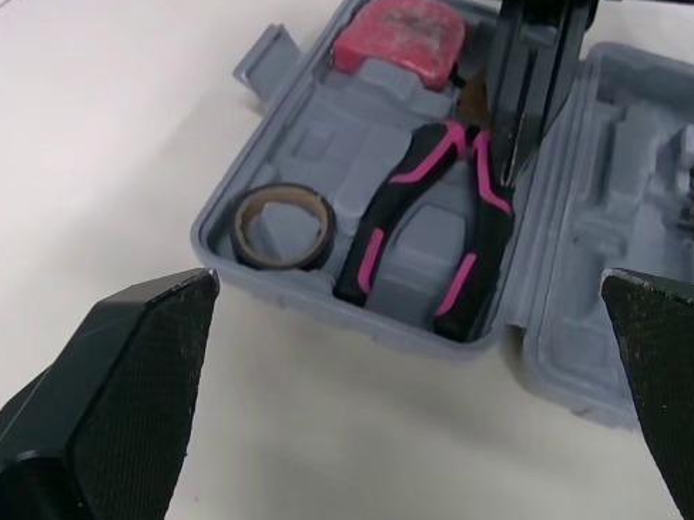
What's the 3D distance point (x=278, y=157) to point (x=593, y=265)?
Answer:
14.0 centimetres.
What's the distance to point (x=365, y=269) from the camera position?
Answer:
20.8 centimetres.
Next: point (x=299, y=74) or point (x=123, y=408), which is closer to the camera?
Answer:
Point (x=123, y=408).
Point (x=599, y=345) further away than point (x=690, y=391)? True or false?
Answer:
True.
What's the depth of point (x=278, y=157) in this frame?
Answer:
24.8 centimetres.
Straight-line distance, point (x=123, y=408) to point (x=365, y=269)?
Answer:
14.6 centimetres.
